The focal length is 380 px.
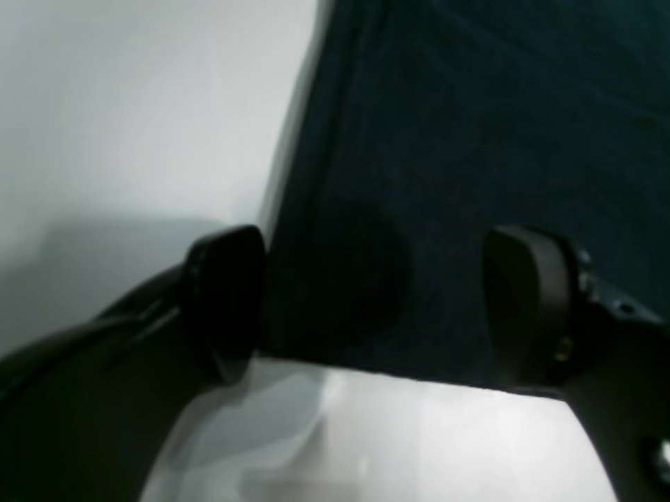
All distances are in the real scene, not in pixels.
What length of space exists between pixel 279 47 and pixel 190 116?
3.8 cm

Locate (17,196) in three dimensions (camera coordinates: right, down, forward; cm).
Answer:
(-7.9, -1.4, 10.5)

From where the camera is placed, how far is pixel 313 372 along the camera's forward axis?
111 millimetres

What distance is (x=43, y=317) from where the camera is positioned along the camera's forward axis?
0.10m

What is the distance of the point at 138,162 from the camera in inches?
4.39

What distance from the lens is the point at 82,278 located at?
103 millimetres

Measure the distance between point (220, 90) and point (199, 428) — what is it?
0.10 m

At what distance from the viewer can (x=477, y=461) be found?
110 millimetres

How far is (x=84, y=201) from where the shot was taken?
0.11 metres

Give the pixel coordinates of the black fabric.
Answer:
(555,140)

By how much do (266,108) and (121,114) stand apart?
0.04 meters

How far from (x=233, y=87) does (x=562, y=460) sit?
15.9 cm

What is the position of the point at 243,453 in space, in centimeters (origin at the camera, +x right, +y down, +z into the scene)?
(-2.4, 5.4, 10.3)

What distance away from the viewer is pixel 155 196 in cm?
11.0

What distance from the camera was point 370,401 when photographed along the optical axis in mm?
111
